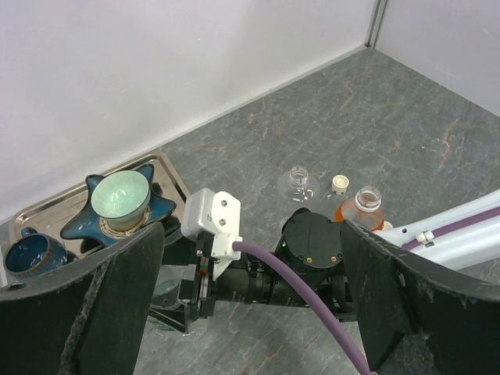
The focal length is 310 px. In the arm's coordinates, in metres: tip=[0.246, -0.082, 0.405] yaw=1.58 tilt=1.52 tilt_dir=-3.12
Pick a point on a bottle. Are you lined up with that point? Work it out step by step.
Bottle: at (362, 210)
Going straight down, the gripper lands at: (272, 355)
Offset right in the picture ≈ 0.120 m
Offset up in the picture ≈ 0.131 m
Picture right, in the arm's axes = (cos(yaw), sin(yaw)) = (cos(1.58), sin(1.58)) = (-0.009, 1.000)
Picture up, in the arm's axes = (-sin(yaw), cos(yaw)) = (-1.000, -0.009)
Move = offset right × picture right + offset up × picture up = 0.120 × (-0.009, 1.000) + 0.131 × (-1.000, -0.009) = (-0.132, 0.119) m
Target = tip + move = (0.246, -0.082) + (-0.132, 0.119) = (0.114, 0.037) m
Length of the move = √((-0.132)² + 0.119²) = 0.178 m
Lined up (within 0.02 m)? 0.178 ≥ 0.02, so no
